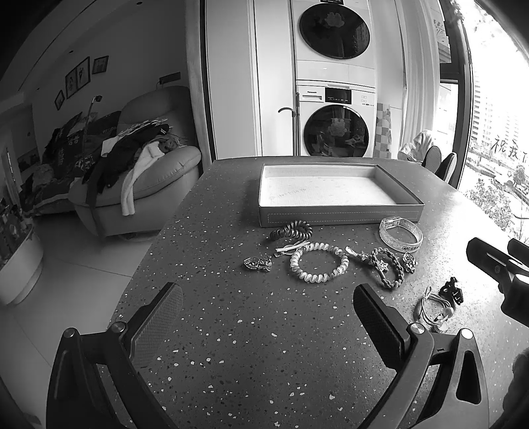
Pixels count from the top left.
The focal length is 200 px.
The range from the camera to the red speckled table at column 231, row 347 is 6.3 inches.
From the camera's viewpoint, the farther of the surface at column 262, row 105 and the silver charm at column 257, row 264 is the surface at column 262, row 105.
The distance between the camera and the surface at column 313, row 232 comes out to 11.6 inches.
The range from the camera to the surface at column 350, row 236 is 11.1 inches.
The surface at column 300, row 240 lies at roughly 11.0 inches from the camera.
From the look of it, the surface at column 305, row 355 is 5.9 inches from the camera.
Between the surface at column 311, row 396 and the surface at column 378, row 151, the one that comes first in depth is the surface at column 311, row 396.
